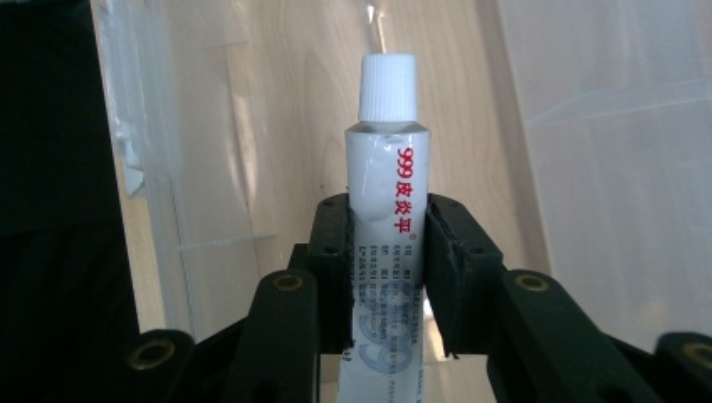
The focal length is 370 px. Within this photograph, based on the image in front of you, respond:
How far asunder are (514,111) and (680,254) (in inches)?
5.39

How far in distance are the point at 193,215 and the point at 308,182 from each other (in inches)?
2.78

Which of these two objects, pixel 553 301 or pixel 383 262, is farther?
pixel 383 262

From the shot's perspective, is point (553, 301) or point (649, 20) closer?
point (553, 301)

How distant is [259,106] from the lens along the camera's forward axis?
222mm

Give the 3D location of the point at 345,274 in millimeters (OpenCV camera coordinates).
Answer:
(-2, 15, 76)

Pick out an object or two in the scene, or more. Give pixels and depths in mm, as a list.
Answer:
- ribbed white cap (387, 86): 89 mm
- white ointment tube (387, 220): 91 mm

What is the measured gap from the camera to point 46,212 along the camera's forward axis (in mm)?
216

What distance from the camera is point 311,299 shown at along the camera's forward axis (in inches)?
2.59

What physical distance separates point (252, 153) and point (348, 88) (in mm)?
71

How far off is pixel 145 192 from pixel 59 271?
7.1cm

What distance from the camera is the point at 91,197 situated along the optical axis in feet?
0.760

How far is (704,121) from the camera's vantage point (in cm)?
23.1

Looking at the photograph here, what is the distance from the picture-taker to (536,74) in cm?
22.9

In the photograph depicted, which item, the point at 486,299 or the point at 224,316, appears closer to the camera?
the point at 486,299

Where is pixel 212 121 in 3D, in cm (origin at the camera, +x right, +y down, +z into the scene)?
(-8.6, -4.8, 22.0)

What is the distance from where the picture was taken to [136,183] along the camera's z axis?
215mm

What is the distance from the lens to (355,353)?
0.312 ft
